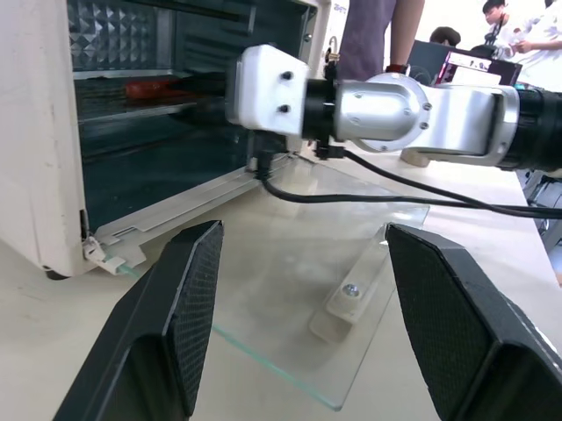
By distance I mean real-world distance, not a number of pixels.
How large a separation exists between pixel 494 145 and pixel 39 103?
269mm

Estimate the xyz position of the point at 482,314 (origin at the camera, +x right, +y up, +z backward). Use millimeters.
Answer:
(36, -18, -61)

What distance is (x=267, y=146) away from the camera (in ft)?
0.928

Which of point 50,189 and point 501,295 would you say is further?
point 50,189

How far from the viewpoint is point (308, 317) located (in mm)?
226

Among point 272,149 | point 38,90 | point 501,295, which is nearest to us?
point 501,295

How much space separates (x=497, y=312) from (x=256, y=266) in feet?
0.691

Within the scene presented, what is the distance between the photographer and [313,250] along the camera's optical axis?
0.950ft

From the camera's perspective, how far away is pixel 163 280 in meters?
0.068

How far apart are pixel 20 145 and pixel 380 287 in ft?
0.789

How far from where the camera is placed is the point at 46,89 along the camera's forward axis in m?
0.148

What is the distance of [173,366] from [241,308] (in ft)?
0.545

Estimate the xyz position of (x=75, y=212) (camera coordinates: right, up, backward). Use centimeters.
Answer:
(-10.6, -0.1, -17.7)

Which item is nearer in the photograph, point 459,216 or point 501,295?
point 501,295

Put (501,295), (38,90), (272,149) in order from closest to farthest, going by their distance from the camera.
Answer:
(501,295) < (38,90) < (272,149)

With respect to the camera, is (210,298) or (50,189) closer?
(210,298)

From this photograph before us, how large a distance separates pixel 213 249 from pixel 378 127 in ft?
0.568

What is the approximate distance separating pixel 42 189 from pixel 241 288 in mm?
131

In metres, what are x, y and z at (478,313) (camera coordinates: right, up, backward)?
(0.035, -0.018, -0.061)

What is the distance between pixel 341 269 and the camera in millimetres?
272

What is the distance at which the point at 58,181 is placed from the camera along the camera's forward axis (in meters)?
0.164

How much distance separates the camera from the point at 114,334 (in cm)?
5.9

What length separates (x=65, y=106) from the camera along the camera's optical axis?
154 millimetres
